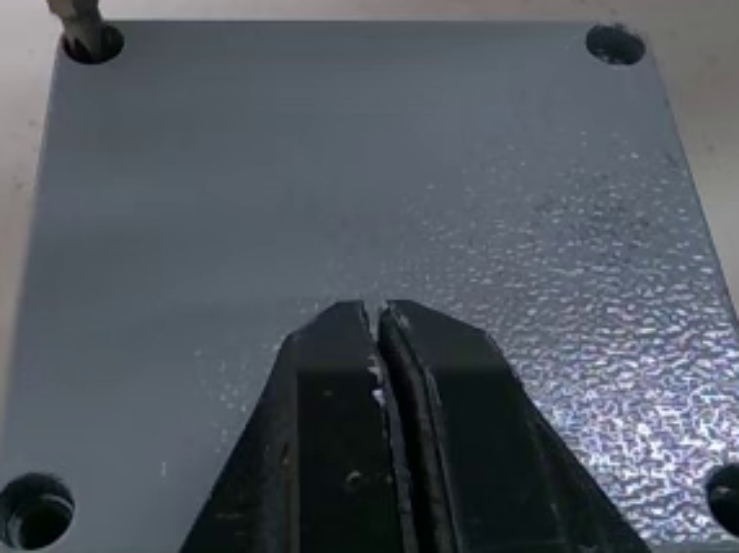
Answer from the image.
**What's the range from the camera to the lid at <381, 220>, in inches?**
4.4 in

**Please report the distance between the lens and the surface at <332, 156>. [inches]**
4.6 in

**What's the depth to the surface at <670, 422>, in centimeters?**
10.2 cm

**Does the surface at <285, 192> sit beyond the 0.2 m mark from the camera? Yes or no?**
No

